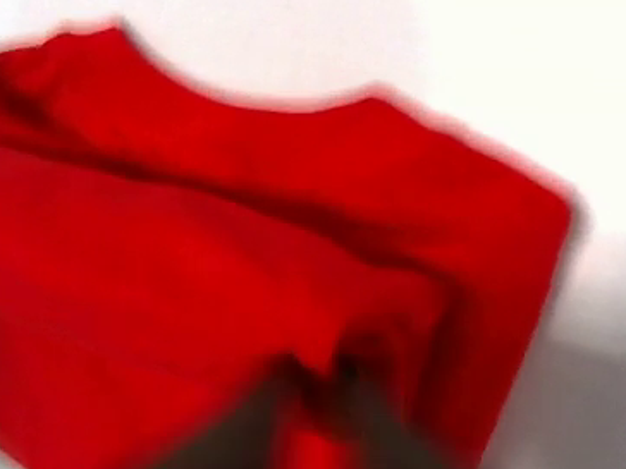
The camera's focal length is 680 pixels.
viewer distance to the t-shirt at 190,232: 8 inches
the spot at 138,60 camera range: 11 inches
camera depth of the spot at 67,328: 8 inches
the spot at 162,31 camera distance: 10 inches
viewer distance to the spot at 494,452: 8 inches
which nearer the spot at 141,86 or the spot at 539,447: the spot at 539,447
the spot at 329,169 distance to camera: 8 inches
